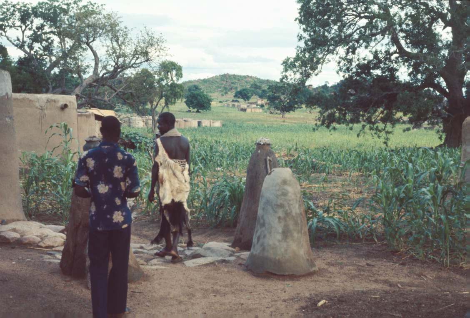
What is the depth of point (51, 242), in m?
6.078
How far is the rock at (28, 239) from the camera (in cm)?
604.3
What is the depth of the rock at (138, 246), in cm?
661.7
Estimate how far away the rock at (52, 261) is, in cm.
531.2
